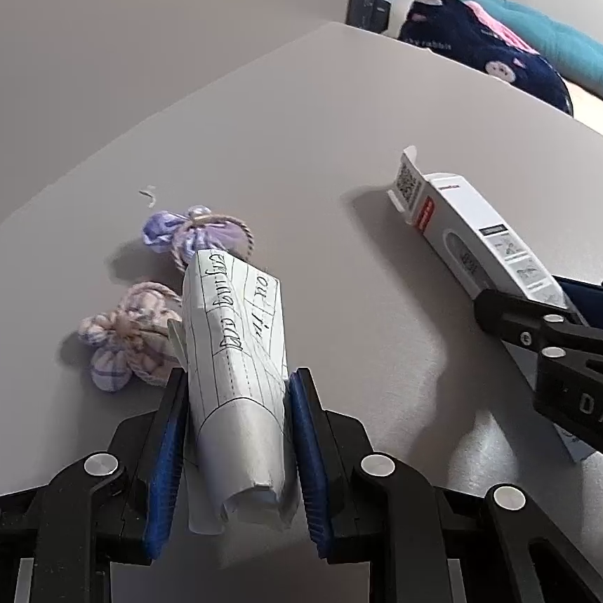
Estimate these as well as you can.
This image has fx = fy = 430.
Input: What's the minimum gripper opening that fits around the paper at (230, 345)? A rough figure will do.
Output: 1 inch.
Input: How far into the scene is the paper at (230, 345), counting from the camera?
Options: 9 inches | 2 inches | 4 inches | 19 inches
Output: 4 inches
